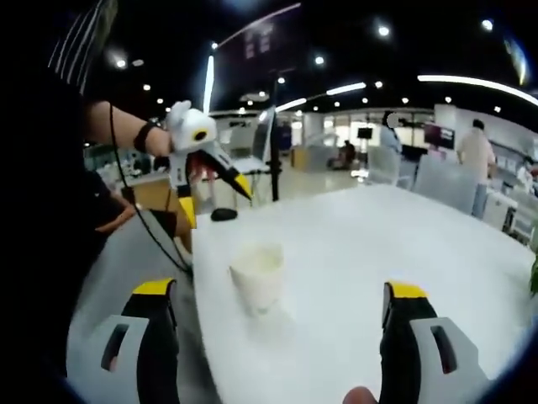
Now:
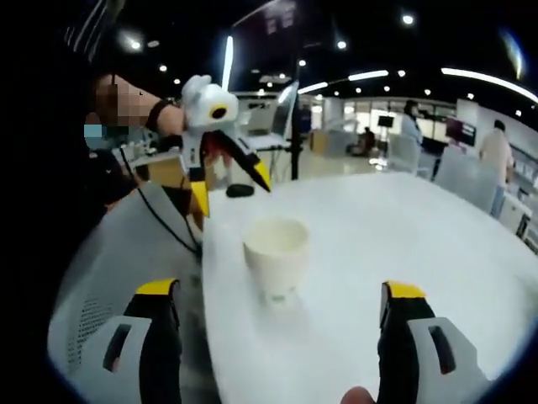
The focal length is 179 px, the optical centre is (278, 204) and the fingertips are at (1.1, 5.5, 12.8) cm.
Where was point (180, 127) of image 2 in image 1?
[166, 149]
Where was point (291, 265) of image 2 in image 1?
[273, 282]
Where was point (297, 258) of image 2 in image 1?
[275, 275]
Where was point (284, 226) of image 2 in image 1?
[265, 250]
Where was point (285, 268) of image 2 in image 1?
[267, 284]
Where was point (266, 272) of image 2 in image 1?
[250, 289]
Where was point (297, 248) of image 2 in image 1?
[274, 267]
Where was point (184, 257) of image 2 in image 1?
[177, 275]
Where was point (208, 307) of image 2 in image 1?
[202, 321]
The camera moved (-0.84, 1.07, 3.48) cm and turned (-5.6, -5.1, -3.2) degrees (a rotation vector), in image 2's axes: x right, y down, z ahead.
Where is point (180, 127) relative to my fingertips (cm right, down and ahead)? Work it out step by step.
In image 1: (166, 149)
Lens distortion: too large to triangulate
Depth by eye ≈ 23.5 cm
Right of the camera ≈ -15.6 cm
Down from the camera ≈ -12.4 cm
Offset = (right, down, depth) - fingertips = (-15.6, -12.4, 23.5) - (1.1, 5.5, 12.8) = (-16.7, -17.9, 10.7) cm
If I closed now, would that point be between the fingertips? no
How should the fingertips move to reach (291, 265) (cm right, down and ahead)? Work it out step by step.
In image 1: (273, 282)
Lens distortion: small
Without the rotation = (273, 282) rotated by (5.6, 5.1, 3.2) degrees = (285, 262)
Disparity in x = 285 - 291 = -6 px, too small to triangulate
Depth by eye ≈ 16.9 cm
Right of the camera ≈ 1.3 cm
Down from the camera ≈ 6.0 cm
Offset = (right, down, depth) - fingertips = (1.3, 6.0, 16.9) - (1.1, 5.5, 12.8) = (0.2, 0.5, 4.1) cm
If I closed now, would that point be between the fingertips? no
